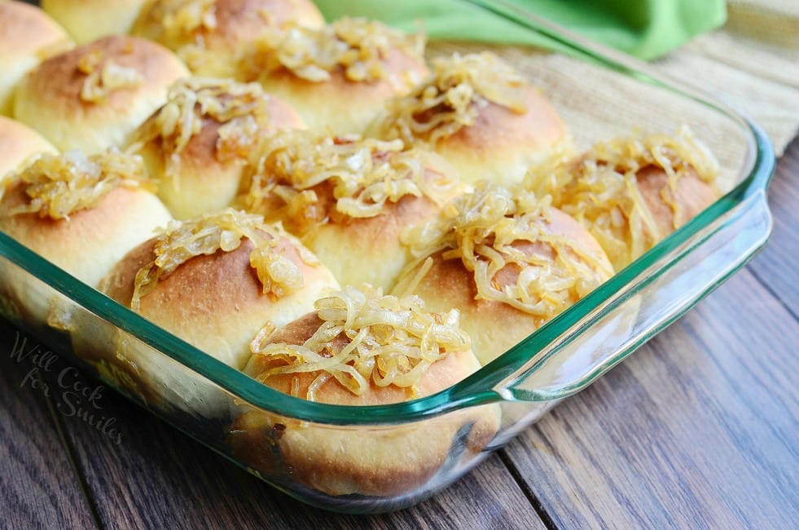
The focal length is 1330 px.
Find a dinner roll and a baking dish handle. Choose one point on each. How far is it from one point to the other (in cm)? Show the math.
Dinner roll: pixel (362, 375), depth ~ 33.5 cm
Baking dish handle: pixel (643, 306), depth ~ 36.2 cm
Gap in the image plane ~ 7.7 cm
Depth gap = 36.2 - 33.5 = 2.7 cm
Straight-line distance = sqrt(gap in the image plane**2 + depth gap**2) = sqrt(7.7**2 + 2.7**2) = 8.2 cm
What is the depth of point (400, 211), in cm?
39.9
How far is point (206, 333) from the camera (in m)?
0.366
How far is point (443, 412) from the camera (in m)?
0.316
